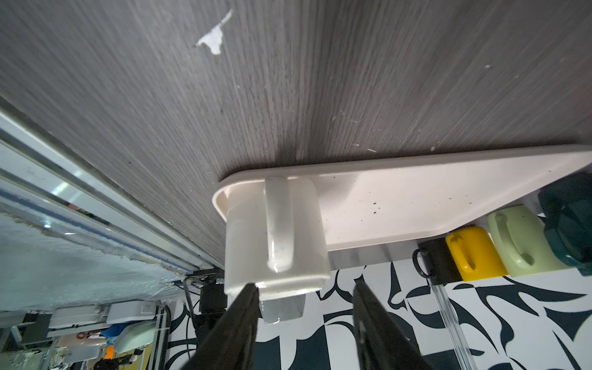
On the horizontal axis of the image, the handle @ (278, 202) is positioned relative to the gripper on the left.
Decreasing the gripper's distance from the mug @ (276, 245) requires a lateral move to the left.
